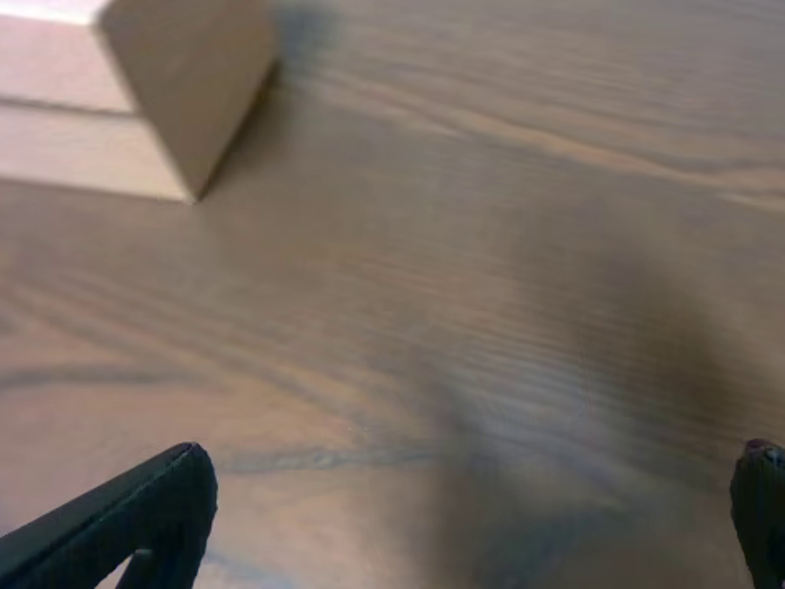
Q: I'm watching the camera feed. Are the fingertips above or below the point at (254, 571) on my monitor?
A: Above
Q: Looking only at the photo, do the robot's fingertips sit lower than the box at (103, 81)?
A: Yes
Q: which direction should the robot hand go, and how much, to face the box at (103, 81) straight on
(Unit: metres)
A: Left by 0.147 meters / up by 0.058 meters
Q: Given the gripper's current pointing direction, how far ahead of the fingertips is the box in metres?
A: Around 0.156 meters
